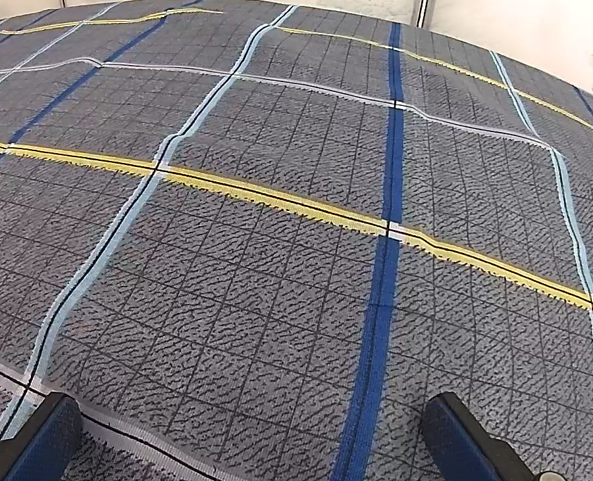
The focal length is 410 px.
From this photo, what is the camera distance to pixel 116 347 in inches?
4.58

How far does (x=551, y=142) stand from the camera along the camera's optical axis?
23.6 cm

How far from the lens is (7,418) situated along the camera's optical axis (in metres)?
0.093

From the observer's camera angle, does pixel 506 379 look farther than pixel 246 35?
No

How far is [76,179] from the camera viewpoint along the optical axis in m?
0.168

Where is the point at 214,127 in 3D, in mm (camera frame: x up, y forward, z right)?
(59, 201, -41)

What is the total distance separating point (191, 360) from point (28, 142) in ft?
0.555

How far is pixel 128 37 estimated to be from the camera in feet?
0.971

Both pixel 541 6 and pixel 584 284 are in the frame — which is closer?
pixel 584 284

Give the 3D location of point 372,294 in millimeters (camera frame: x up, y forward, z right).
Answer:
(-19, 139, 27)

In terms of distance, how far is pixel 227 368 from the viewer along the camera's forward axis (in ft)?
0.380

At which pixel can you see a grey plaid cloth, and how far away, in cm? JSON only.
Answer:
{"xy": [255, 262], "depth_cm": 14.4}

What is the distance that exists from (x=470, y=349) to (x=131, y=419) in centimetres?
11.2

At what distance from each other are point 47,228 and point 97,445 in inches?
3.83

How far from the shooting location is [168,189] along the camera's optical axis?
167 millimetres

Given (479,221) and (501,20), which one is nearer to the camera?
(479,221)

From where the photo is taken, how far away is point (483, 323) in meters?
0.135

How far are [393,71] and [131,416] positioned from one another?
0.267m
